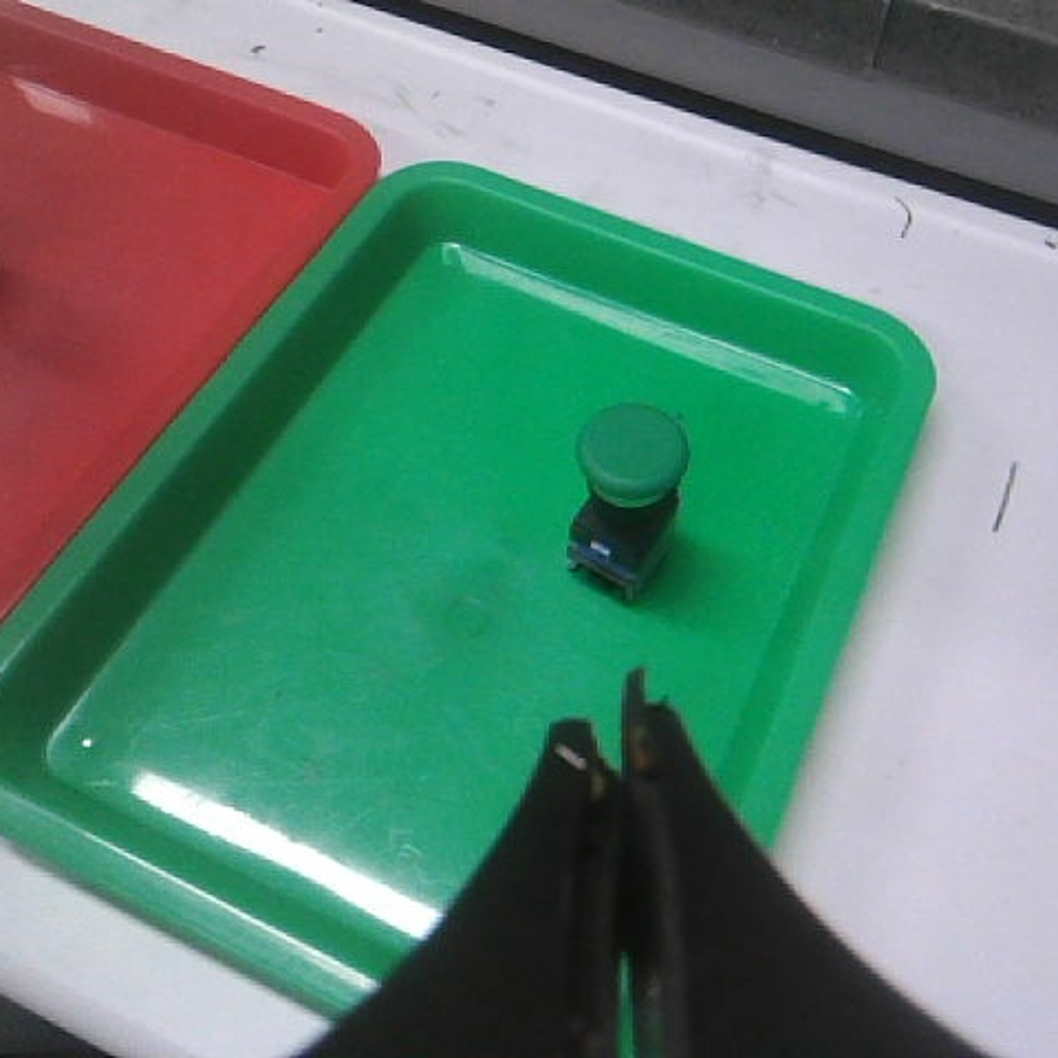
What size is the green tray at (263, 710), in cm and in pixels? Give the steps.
True size: about 25.6 cm
Opposite edges: (168, 429), (796, 765)
Apparent size = sqrt((796 - 168)^2 + (765 - 429)^2) = 712 px
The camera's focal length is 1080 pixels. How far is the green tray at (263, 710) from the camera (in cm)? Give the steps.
Depth = focal length * true size / apparent size = 1080 * 25.6 / 712 = 38.8 cm
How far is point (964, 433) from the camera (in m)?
0.464
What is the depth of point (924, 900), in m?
0.357
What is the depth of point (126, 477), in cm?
39.3
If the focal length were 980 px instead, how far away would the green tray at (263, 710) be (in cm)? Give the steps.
Depth = focal length * true size / apparent size = 980 * 25.6 / 712 = 35.2 cm
